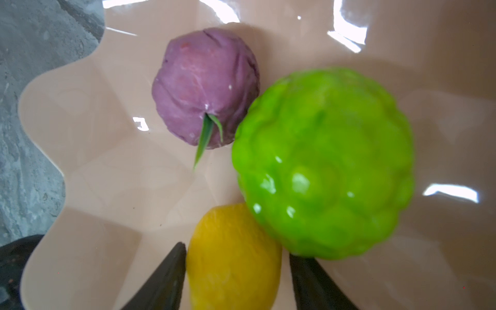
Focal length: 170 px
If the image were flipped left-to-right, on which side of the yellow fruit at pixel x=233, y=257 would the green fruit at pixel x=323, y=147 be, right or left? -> left
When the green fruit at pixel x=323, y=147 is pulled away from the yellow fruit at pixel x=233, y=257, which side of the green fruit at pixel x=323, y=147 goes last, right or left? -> left
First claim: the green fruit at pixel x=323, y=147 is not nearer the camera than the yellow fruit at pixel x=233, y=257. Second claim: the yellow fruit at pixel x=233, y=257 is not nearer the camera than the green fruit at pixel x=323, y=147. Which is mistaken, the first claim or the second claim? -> the first claim
